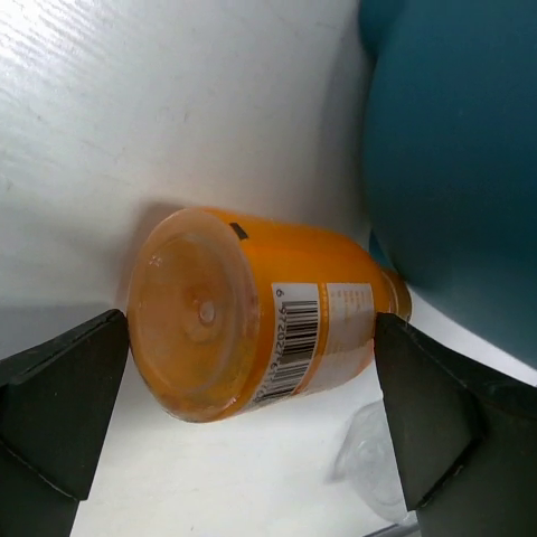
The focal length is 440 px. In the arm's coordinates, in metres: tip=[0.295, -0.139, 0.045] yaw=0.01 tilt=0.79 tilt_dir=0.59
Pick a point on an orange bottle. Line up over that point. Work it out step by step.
Orange bottle: pixel (252, 312)
Going straight down, the gripper lands at: (248, 322)
Offset right in the picture ≈ -0.018 m
Offset up in the picture ≈ 0.023 m
Picture right, in the arm's axes = (cos(yaw), sin(yaw)) = (cos(0.01), sin(0.01)) = (1.000, 0.010)
Picture up, in the arm's axes = (-sin(yaw), cos(yaw)) = (-0.010, 1.000)
Move = offset right × picture right + offset up × picture up = -0.018 × (1.000, 0.010) + 0.023 × (-0.010, 1.000) = (-0.018, 0.023) m
Target = tip + move = (0.295, -0.139) + (-0.018, 0.023) = (0.277, -0.116) m
Distance to move = √((-0.018)² + 0.023²) = 0.029 m
Lined up before moving (within 0.02 m)? 0.029 ≥ 0.02, so no
